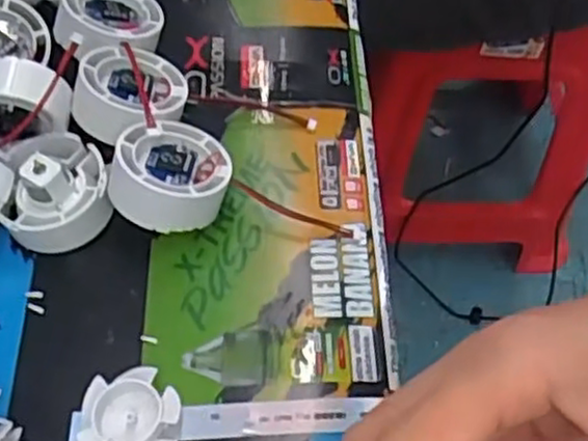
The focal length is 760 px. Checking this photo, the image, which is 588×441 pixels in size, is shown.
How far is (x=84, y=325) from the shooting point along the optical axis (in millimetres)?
346

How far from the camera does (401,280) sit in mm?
1132

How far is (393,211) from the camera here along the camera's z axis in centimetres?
104.2

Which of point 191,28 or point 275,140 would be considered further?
point 191,28

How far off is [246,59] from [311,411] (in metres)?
0.20

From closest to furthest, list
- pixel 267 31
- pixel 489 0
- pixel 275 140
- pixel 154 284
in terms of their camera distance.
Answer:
pixel 154 284 → pixel 275 140 → pixel 267 31 → pixel 489 0

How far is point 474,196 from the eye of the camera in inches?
48.80

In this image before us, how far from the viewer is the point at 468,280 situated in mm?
1150

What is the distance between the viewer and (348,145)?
39.5cm

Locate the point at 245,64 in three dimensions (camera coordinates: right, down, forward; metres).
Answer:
(-0.027, -0.088, 0.422)

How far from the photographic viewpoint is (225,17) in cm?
44.0

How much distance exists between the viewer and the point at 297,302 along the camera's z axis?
347 mm

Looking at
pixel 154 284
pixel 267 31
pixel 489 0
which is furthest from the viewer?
pixel 489 0

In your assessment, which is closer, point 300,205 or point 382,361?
point 382,361

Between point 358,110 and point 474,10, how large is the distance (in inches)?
15.48

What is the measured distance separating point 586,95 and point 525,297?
1.255ft

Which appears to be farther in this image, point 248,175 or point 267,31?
point 267,31

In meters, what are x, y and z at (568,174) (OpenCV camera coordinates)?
(0.371, -0.062, 1.010)

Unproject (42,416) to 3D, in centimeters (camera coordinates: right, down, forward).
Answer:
(-10.5, 8.1, 32.1)

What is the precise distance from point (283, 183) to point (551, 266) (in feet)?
2.87

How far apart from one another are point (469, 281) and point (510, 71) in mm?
390

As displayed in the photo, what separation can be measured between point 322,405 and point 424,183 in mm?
1049

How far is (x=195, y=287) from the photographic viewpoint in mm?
354
